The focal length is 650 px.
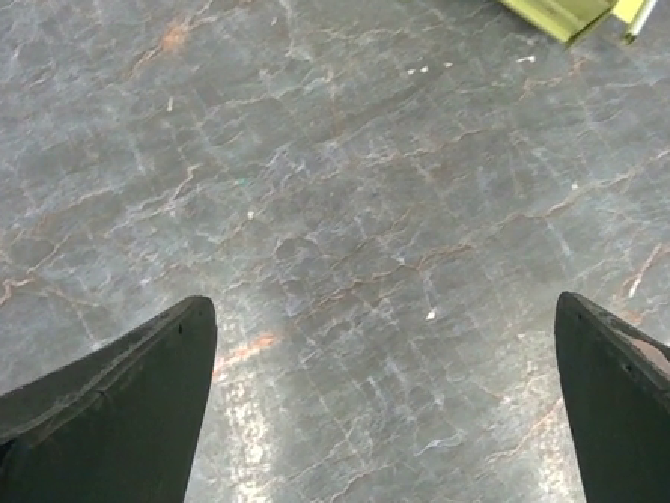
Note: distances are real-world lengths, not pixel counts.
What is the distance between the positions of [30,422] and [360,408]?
26.3 centimetres

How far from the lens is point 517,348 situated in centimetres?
33.6

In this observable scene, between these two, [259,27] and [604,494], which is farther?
[259,27]

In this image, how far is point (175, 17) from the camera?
0.351m

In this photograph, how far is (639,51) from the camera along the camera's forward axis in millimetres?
350

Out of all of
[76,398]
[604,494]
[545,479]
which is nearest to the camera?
[76,398]

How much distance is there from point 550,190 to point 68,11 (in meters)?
0.274

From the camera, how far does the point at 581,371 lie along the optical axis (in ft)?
0.407

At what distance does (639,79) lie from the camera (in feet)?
1.146

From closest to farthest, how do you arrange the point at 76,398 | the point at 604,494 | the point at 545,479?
1. the point at 76,398
2. the point at 604,494
3. the point at 545,479

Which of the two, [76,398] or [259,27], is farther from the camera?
[259,27]

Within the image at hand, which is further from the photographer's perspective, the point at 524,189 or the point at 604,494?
the point at 524,189

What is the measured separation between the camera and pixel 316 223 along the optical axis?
34.2cm

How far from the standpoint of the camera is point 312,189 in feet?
1.126

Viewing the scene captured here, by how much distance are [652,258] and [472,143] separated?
0.383ft

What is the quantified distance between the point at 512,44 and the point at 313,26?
110 millimetres

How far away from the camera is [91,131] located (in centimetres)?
34.5

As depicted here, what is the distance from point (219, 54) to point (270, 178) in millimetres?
72

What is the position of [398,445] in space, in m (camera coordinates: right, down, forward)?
(0.033, 0.098, 0.332)

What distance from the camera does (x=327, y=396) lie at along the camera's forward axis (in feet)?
1.096

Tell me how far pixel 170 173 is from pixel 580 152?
219 millimetres

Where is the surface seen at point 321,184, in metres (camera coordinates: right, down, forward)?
(-0.007, -0.035, 0.343)

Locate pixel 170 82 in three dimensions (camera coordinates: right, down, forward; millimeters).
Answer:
(-86, -90, 348)
